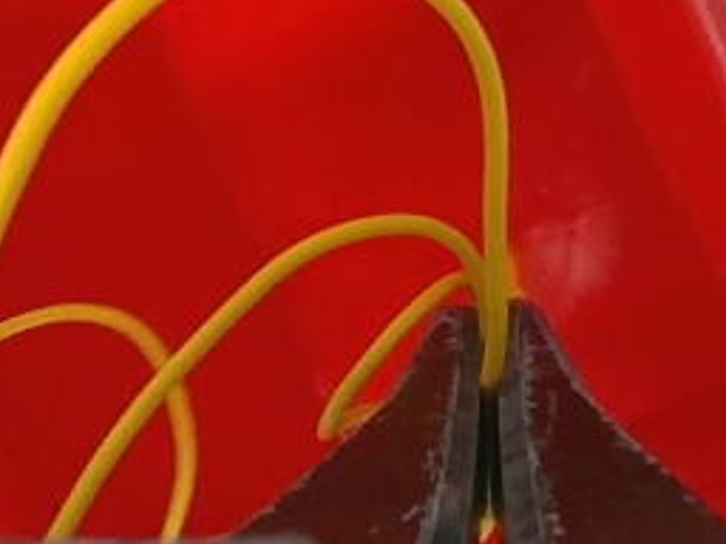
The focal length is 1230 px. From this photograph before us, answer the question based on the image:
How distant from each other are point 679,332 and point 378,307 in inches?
2.16

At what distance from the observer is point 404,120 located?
0.705 feet

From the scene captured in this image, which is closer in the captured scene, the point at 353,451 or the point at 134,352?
the point at 353,451

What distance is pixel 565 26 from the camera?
0.654ft

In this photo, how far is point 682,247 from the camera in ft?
0.661

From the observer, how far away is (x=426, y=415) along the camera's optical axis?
0.106 m

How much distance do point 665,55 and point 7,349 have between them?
0.110 m

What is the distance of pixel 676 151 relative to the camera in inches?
5.06

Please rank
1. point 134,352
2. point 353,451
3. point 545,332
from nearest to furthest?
point 353,451 → point 545,332 → point 134,352

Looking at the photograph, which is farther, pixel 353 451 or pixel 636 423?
pixel 636 423

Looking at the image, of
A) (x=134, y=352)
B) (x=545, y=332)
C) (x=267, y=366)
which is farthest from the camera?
(x=267, y=366)

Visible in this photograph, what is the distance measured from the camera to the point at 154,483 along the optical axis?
20.8 centimetres

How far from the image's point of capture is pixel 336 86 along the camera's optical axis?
0.717 feet

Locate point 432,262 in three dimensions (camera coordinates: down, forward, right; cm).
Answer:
(-0.2, 21.9, 1.3)

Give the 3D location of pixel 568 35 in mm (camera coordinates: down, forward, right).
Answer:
(-39, 200, 34)

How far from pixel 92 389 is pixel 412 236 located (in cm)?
5.9

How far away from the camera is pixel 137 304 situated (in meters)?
0.210

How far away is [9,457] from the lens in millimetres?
188

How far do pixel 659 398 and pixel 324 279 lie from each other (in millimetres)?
64

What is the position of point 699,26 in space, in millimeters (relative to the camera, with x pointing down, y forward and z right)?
(-26, 124, 35)

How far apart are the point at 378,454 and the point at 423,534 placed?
0.017 metres

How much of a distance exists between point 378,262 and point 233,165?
33 millimetres

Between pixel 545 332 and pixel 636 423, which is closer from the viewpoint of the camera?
pixel 545 332
